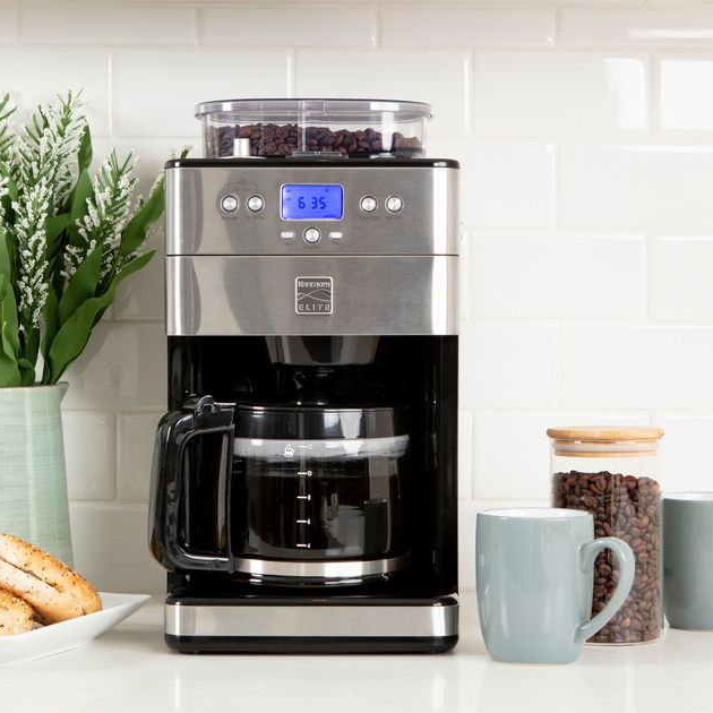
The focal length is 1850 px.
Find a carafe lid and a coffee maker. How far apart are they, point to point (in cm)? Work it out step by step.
Carafe lid: pixel (317, 422), depth ≈ 138.5 cm
Coffee maker: pixel (308, 385), depth ≈ 145.9 cm
Offset in the image plane ≈ 2.8 cm
Depth offset = 145.9 - 138.5 = 7.4 cm
Total distance = √(offset in the image plane² + depth offset²) = √(2.8² + 7.4²) = 7.9 cm
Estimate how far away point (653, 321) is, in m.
1.668
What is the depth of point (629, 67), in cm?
166.5
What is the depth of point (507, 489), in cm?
167.2
